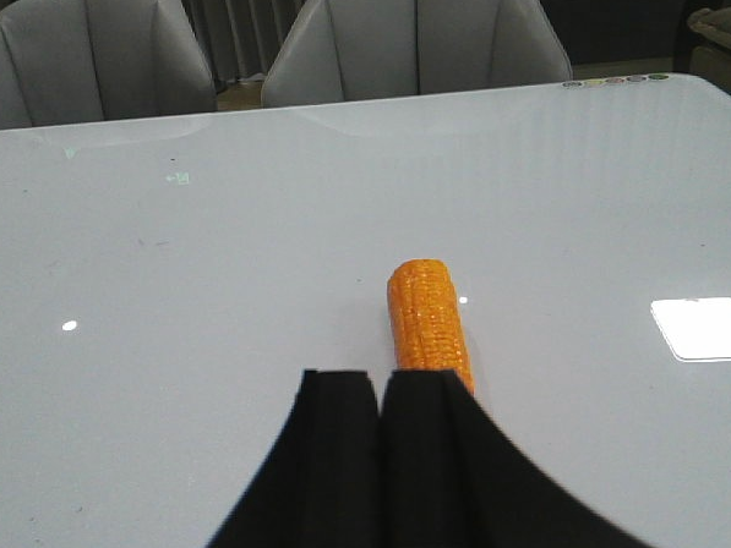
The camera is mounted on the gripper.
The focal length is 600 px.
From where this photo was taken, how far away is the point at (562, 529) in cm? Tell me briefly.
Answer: Roughly 7.2cm.
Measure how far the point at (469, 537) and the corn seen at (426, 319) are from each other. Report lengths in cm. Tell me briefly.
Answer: About 26.4cm.
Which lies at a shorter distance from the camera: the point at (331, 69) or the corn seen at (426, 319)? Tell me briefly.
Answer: The corn seen at (426, 319) is nearer the lens.
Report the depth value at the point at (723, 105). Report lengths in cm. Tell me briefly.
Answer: Roughly 69.8cm.
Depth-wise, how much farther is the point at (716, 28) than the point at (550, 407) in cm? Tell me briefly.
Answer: Just about 108.8cm.
